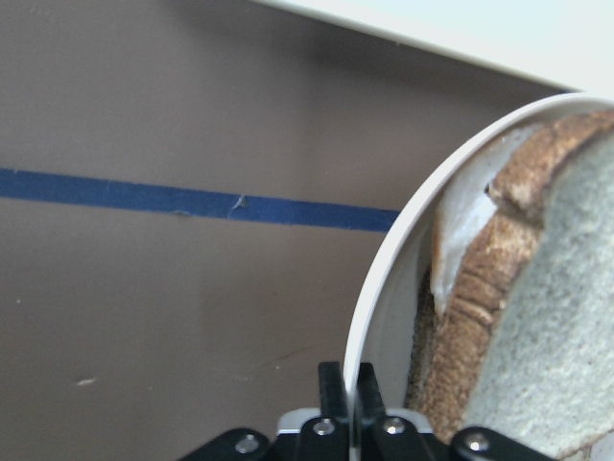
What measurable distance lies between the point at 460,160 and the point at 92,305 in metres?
0.139

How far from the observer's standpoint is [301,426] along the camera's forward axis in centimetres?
11.6

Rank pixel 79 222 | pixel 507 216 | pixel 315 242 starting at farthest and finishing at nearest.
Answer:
pixel 315 242 → pixel 79 222 → pixel 507 216

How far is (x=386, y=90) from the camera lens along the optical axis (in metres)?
0.177

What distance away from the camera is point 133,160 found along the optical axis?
159 mm

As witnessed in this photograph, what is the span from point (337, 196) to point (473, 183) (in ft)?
0.217

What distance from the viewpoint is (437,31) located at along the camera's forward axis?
174mm

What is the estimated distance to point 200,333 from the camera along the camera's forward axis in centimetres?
17.9

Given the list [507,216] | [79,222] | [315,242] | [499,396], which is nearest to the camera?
[507,216]

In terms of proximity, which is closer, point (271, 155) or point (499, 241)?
point (499, 241)

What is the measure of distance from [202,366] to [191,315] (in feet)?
0.075

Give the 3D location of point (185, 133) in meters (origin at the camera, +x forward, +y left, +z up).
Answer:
(0.161, 0.045, 0.036)

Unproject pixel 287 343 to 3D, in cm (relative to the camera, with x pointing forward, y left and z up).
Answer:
(19.0, 1.0, -4.7)

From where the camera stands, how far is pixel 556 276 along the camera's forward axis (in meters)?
0.126

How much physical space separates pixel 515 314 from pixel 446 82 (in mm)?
102

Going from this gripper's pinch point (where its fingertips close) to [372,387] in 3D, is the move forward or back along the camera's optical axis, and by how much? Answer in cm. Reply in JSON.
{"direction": "back", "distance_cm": 2.3}

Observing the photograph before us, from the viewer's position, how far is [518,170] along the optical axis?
0.375ft

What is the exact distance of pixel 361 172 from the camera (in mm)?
182

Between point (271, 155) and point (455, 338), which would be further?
point (271, 155)

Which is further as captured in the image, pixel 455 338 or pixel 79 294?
pixel 79 294

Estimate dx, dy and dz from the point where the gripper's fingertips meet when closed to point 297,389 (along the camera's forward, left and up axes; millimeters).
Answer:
(36, 18, -12)

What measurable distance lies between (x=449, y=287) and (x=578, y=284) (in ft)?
0.126

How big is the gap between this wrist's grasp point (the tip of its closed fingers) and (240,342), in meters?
0.049

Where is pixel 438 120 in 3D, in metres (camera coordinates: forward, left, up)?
(0.186, -0.054, 0.047)

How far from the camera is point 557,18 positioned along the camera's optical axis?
0.188 meters

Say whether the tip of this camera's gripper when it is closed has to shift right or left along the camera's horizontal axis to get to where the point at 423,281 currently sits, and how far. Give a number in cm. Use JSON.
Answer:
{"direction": "right", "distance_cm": 2.6}

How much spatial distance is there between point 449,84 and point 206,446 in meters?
0.159
